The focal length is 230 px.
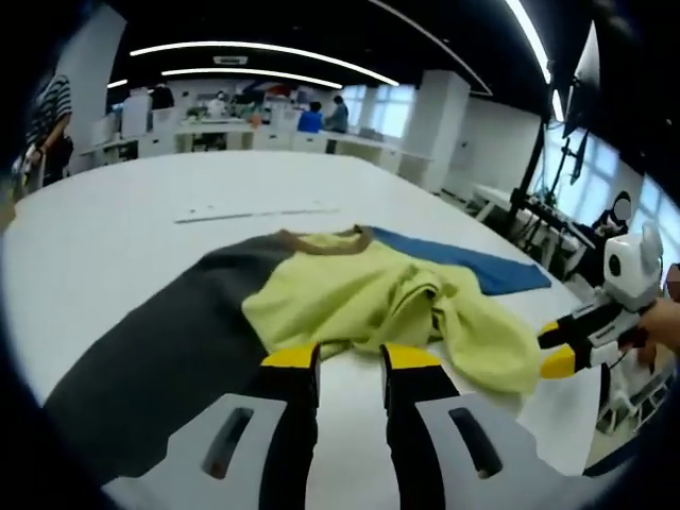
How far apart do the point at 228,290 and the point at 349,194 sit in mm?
381

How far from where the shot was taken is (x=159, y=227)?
24.4 cm

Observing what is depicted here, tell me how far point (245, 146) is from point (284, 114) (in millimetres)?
573

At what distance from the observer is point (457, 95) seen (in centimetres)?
306.4

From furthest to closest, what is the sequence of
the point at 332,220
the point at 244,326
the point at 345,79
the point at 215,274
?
the point at 345,79 → the point at 332,220 → the point at 215,274 → the point at 244,326

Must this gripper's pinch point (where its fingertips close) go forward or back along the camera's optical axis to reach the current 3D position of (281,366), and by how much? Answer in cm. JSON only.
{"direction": "back", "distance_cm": 3.8}

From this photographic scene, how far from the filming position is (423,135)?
3.578 meters

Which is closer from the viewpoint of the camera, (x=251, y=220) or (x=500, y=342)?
(x=500, y=342)

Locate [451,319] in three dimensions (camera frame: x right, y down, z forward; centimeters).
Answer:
(9.3, 6.2, 18.5)

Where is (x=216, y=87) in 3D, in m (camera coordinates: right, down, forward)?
(-3.057, -3.771, 3.480)

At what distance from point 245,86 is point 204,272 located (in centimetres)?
582.4

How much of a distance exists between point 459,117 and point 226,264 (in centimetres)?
464.6

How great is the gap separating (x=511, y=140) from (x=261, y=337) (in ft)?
15.400

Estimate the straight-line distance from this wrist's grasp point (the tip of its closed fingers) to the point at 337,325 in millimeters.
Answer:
43

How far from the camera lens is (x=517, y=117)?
2751 mm

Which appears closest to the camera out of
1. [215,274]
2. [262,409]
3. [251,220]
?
[262,409]

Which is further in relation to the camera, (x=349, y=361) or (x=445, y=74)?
(x=445, y=74)

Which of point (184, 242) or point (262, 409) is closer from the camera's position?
point (262, 409)

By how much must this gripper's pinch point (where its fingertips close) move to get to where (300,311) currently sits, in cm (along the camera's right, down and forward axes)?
(-3.4, -0.5, 3.9)

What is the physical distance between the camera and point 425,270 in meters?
0.204

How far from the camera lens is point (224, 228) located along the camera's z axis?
0.282m

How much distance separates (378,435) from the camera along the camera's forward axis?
11.0 cm

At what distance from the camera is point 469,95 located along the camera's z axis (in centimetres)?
339.2

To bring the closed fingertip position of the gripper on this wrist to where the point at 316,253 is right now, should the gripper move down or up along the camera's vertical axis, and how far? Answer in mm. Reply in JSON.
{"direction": "up", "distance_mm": 48}

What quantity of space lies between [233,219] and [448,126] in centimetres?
428.0

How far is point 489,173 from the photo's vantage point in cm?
349.4

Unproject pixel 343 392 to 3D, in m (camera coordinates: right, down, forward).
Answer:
(-0.004, 0.099, 0.136)
